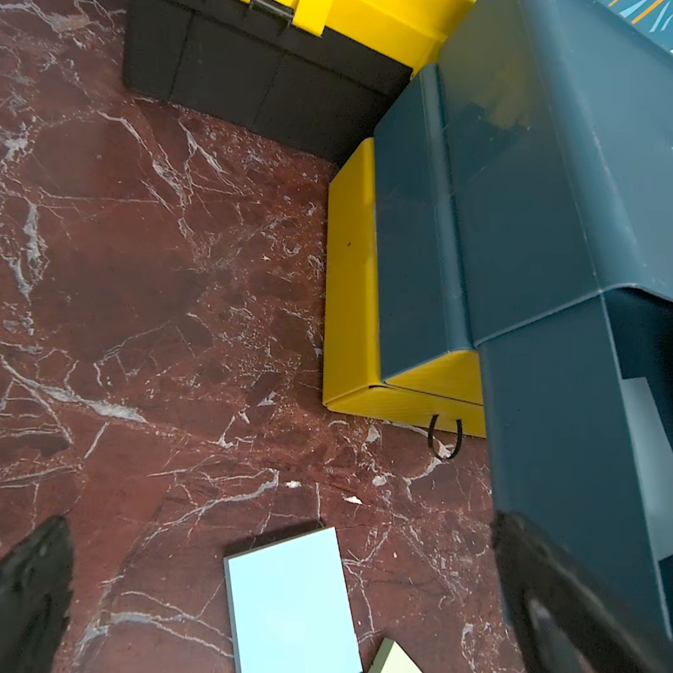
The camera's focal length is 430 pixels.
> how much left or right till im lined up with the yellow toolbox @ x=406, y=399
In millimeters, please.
right 85 millimeters
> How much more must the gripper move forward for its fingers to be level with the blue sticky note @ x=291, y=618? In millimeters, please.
around 87 millimeters
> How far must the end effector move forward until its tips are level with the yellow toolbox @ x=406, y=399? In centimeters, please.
around 17 centimeters
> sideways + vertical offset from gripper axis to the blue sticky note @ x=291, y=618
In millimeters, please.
right 5 millimeters and down 200 millimeters
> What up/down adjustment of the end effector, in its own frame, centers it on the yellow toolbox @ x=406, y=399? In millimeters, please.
down 110 millimeters
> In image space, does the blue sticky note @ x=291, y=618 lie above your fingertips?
no
